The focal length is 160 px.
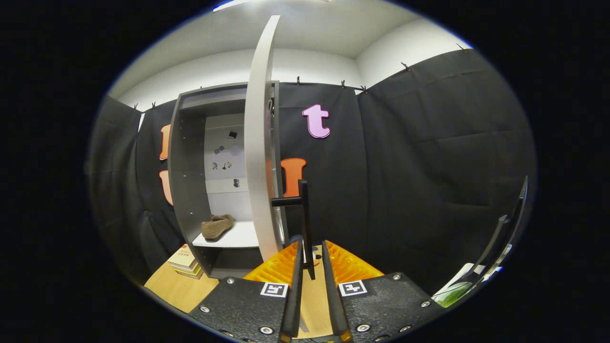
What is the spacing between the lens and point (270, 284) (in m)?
0.066

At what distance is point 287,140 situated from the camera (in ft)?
3.121

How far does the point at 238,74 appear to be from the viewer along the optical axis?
85.3cm

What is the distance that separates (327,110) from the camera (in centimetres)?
98.9

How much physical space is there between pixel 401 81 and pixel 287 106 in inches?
31.05

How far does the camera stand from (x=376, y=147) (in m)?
0.994

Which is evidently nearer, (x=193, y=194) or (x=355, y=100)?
(x=193, y=194)

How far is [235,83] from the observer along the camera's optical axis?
40.0 centimetres

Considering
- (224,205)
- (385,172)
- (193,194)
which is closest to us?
(193,194)

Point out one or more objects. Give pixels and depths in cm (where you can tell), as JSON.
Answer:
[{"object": "black bar handle", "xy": [306, 208]}, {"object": "tan suede shoe", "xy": [216, 226], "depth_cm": 44.5}, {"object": "grey shoe cabinet", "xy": [187, 191], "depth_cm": 44.2}]

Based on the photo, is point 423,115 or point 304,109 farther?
point 304,109

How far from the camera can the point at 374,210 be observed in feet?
3.373

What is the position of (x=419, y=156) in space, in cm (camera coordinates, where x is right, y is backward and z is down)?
(61.2, -70.3, -13.9)

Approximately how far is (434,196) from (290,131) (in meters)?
0.960

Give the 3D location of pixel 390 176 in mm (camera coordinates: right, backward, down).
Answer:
(517, -906, -10)

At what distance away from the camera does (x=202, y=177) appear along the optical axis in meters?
0.607

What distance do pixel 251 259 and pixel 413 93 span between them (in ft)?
4.359

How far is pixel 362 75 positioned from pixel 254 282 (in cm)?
156.1
